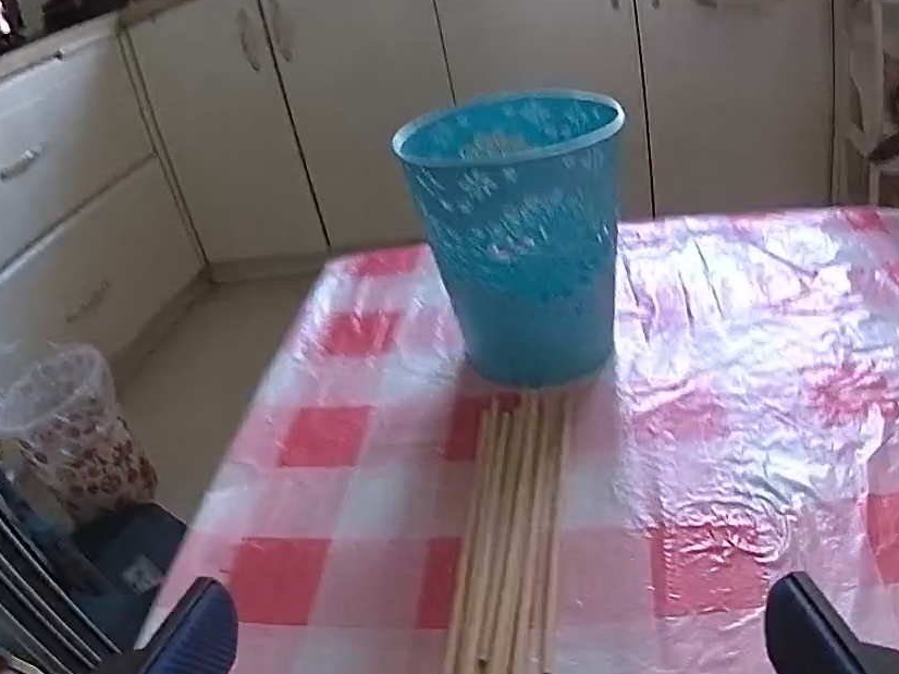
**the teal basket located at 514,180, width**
10.0 centimeters.

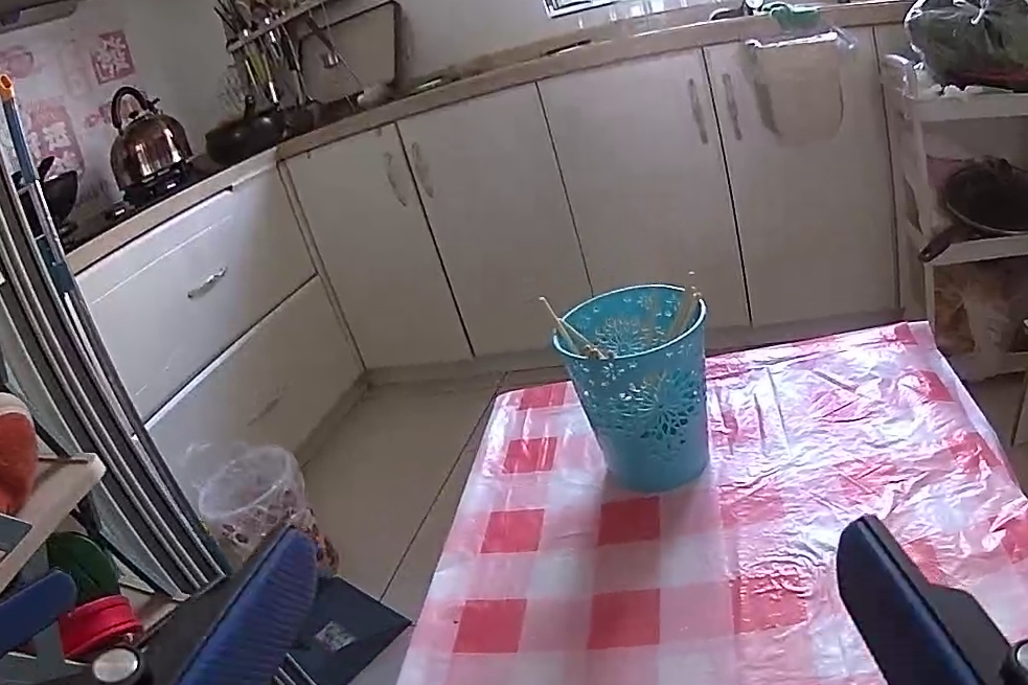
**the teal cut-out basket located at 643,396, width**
11.1 centimeters.

